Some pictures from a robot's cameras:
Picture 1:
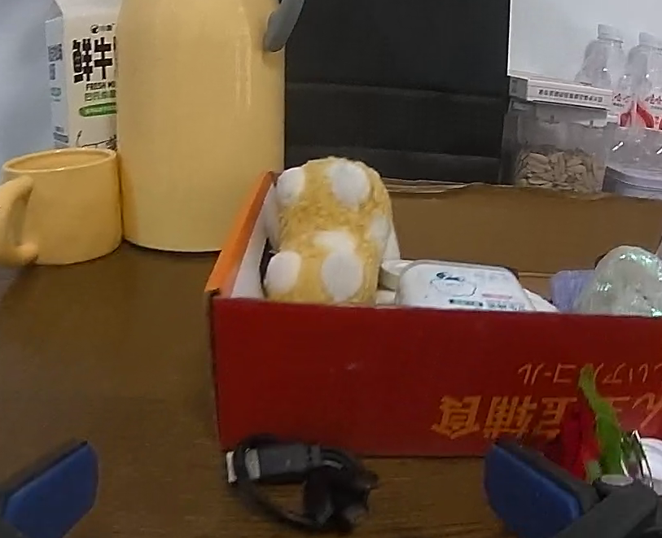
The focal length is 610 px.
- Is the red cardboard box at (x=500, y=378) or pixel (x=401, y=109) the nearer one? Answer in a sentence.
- The nearer one is the red cardboard box at (x=500, y=378).
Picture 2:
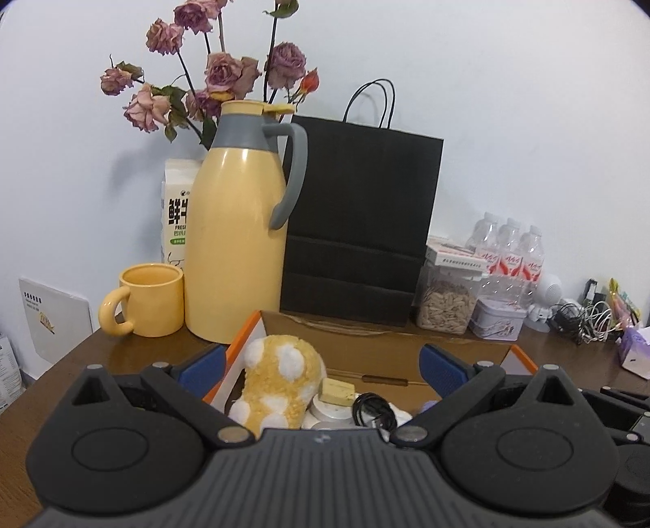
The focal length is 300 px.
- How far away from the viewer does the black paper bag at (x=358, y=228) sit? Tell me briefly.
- Roughly 48.9 centimeters.
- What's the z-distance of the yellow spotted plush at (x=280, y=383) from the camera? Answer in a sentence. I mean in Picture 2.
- That's 21.1 centimeters.
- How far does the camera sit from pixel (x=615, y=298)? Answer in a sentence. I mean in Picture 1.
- Pixel (x=615, y=298) sits about 27.0 centimeters away.
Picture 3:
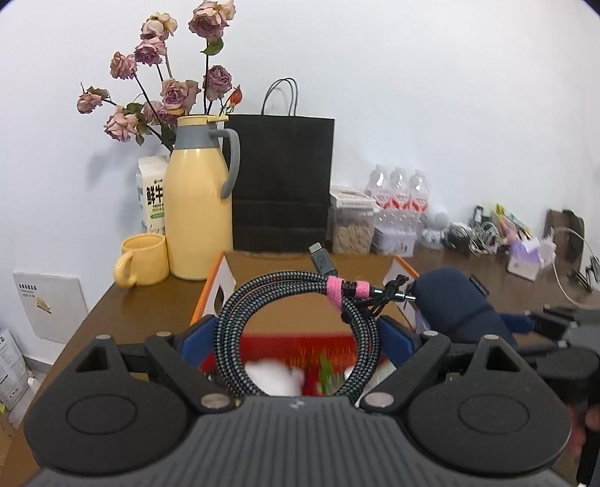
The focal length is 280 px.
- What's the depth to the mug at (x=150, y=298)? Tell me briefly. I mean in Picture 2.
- About 34.4 centimeters.
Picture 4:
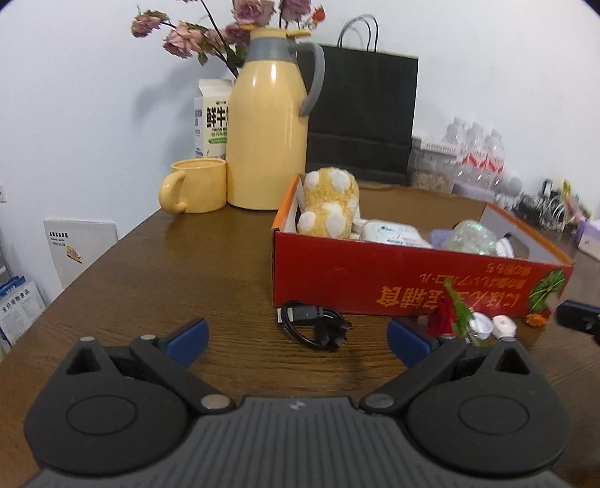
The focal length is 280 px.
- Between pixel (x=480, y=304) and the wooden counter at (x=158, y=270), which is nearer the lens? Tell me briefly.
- Going with pixel (x=480, y=304).
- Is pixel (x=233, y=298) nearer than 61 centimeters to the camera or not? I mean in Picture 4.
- yes
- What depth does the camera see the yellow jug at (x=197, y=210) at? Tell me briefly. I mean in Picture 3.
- 48.1 centimeters, roughly.
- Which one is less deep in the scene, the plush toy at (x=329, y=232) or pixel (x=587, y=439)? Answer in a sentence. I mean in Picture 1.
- It's pixel (x=587, y=439).
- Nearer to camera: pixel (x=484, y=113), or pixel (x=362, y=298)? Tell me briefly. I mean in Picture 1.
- Should be pixel (x=362, y=298).
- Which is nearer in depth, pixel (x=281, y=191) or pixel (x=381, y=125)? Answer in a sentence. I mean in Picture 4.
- It's pixel (x=281, y=191).
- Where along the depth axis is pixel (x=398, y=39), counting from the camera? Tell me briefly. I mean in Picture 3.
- Depth: 60.9 centimeters.
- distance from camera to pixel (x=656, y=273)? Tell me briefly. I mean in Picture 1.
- 26.7 centimeters or so.
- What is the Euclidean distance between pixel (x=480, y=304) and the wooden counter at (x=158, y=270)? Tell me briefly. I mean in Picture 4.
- Roughly 32.9 centimeters.
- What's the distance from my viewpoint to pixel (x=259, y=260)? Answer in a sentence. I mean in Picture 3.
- It's roughly 49.7 centimeters from the lens.
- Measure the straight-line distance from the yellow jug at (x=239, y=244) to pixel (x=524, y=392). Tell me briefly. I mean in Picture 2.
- 32.9 centimeters or so.
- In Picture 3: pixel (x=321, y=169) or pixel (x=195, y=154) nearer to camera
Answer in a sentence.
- Pixel (x=195, y=154) is nearer the lens.
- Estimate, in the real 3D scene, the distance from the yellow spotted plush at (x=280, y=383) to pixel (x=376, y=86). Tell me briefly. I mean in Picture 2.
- Estimated: 55.6 centimeters.
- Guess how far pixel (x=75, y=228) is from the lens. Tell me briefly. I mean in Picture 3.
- Roughly 69.5 centimeters.
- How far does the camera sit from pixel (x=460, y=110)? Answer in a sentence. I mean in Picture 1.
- I'd say 58.5 centimeters.
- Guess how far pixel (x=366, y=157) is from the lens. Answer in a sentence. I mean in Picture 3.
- I'd estimate 73.8 centimeters.
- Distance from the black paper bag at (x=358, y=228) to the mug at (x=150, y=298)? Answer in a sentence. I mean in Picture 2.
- I'd say 33.1 centimeters.
